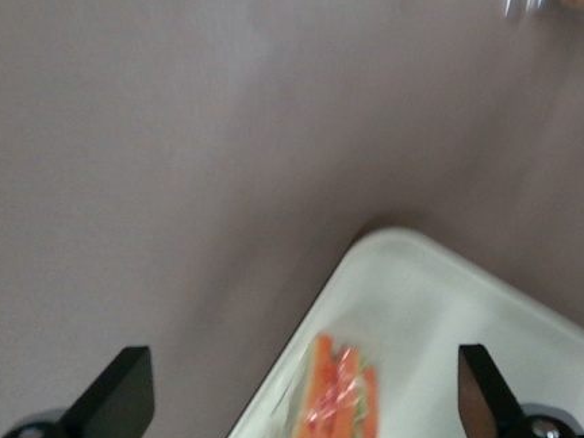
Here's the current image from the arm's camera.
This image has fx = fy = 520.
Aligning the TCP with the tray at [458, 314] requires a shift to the right.
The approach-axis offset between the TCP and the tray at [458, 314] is 0.17 m.
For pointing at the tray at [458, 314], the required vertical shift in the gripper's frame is down.
